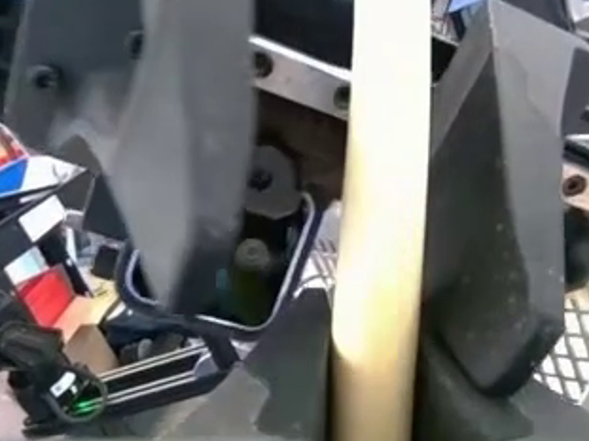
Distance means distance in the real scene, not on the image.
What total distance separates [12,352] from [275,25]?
61.8 cm

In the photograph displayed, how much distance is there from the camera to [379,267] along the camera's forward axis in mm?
78

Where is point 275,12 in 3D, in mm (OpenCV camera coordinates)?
(-4, -42, 124)

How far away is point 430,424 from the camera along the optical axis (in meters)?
0.078

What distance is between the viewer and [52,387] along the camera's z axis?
67.5 cm

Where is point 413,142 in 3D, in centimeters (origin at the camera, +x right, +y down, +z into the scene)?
(1.6, -1.0, 8.0)

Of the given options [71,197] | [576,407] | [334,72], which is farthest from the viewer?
[71,197]

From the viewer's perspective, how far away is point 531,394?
0.224 feet

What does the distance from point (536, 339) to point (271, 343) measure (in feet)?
0.110

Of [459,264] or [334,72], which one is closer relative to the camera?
[459,264]

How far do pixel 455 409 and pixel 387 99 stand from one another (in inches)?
1.56

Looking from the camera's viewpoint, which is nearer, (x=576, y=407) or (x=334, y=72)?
(x=576, y=407)

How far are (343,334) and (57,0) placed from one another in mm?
75

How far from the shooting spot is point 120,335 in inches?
79.91

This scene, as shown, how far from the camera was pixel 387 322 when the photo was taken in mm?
78

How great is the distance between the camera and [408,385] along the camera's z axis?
0.261 ft

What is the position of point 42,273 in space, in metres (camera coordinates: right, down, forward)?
(-0.788, 0.165, 1.938)

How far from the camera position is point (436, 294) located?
8.5 cm

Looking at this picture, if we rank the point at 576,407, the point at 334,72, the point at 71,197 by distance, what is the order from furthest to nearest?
the point at 71,197 → the point at 334,72 → the point at 576,407

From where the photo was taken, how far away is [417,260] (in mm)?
80

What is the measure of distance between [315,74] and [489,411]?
0.082 m

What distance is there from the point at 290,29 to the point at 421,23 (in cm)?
4.8
